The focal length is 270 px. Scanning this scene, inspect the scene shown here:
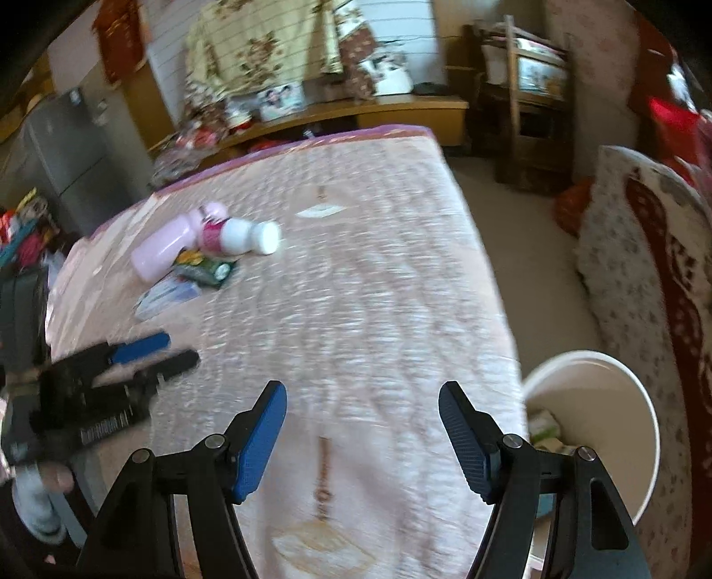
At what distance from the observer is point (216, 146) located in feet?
3.69

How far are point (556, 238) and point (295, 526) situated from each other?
1.21m

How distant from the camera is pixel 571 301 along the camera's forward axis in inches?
27.50

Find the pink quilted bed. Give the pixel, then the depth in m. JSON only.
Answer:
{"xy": [365, 312], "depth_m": 0.244}

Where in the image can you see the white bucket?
[641,414]

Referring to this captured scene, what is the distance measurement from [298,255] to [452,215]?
0.20m

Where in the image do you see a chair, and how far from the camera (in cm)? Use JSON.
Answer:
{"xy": [525, 116], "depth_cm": 84.6}

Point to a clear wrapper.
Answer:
(167, 296)

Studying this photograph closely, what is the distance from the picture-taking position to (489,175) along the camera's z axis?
3.956 ft

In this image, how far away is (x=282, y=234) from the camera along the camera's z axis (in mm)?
345

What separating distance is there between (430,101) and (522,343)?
116.4 centimetres

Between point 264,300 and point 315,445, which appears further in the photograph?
point 264,300

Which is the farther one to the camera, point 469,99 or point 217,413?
point 469,99

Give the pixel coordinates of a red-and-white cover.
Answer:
[645,250]

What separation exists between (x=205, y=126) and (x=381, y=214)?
1.50 metres

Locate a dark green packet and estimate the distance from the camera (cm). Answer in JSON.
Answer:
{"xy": [205, 270], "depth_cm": 28.6}

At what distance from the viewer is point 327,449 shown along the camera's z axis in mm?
177

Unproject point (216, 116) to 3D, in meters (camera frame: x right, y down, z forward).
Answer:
(-0.791, -1.120, 1.082)

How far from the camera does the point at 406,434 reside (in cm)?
17.5

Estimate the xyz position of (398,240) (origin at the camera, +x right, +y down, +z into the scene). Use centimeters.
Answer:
(4.5, -8.4, 29.6)

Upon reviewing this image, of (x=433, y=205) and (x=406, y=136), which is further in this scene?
(x=406, y=136)

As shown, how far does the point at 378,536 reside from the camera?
0.14 meters

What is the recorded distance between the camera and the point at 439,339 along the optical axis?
0.705ft
